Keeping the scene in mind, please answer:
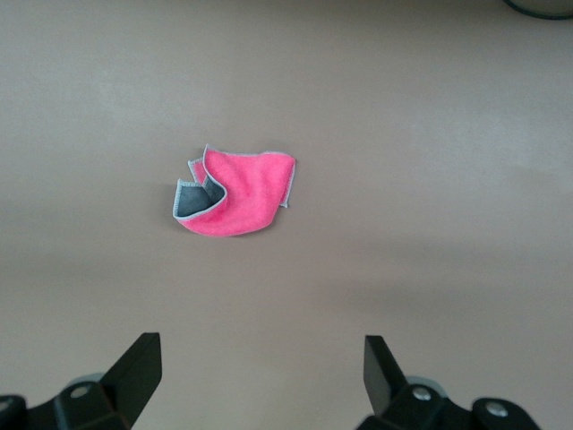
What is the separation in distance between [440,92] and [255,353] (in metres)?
0.52

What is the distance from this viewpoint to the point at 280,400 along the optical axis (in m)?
0.61

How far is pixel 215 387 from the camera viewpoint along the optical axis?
1.991 feet

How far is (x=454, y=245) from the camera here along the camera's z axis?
0.57 metres

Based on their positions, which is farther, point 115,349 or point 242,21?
point 115,349

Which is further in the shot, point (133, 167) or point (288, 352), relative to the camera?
point (288, 352)

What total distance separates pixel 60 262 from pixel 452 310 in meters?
0.67

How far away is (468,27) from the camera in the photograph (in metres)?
0.52

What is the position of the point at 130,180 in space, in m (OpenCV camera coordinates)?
(-0.254, -0.057, 0.553)

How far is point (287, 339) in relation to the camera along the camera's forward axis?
0.59 meters

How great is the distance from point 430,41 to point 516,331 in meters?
0.50

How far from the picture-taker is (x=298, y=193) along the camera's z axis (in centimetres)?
55.8

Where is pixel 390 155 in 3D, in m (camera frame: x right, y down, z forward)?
(0.162, -0.097, 0.549)

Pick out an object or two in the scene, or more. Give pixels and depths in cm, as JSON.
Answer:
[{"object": "towel", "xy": [235, 191], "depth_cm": 53.5}]

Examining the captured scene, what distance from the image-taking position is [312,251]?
1.876ft

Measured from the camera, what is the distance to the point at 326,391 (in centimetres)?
61.0

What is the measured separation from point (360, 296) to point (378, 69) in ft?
1.20
